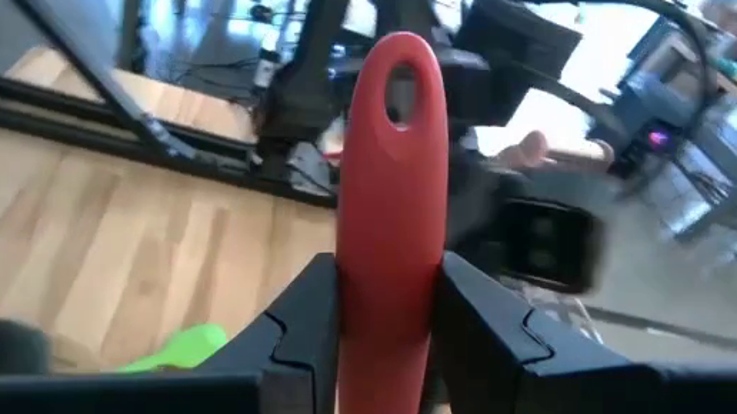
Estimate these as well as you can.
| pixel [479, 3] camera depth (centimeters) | 23.3 |
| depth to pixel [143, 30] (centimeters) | 148.9 |
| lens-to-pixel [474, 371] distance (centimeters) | 7.9 |
